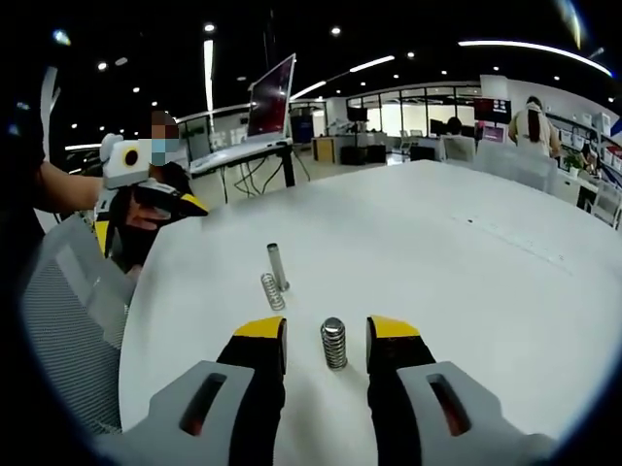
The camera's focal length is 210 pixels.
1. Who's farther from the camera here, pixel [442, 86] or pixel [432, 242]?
pixel [442, 86]
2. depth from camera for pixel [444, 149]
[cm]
approximately 201 centimetres
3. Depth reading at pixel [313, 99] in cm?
approximately 504 centimetres
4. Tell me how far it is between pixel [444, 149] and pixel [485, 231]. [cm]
approximately 230 centimetres
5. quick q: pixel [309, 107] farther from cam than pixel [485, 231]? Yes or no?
yes
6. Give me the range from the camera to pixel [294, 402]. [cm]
approximately 11 centimetres
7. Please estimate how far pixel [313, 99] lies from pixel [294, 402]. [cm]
approximately 621 centimetres
